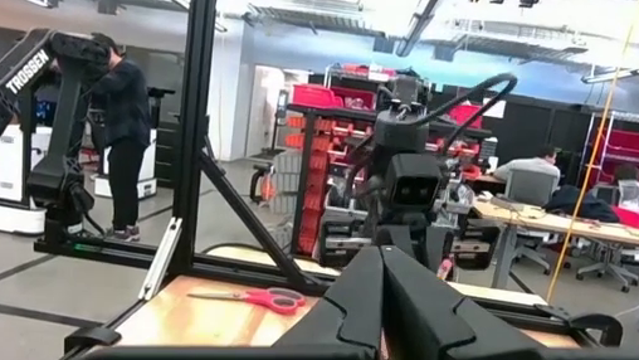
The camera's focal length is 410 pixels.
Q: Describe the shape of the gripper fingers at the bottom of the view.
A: They are long and wedge-like, tapering to narrow tips that come together.
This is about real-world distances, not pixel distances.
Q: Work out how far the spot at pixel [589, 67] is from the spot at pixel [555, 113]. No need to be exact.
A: 130 centimeters.
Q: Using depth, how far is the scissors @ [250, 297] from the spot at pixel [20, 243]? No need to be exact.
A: 290 centimeters.
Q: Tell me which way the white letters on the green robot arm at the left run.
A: The arm at the left is black, not green, and its white letters run diagonally upward to the right.
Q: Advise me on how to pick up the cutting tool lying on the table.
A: Grip it by the handle loops and keep the blades closed and pointed away from people.
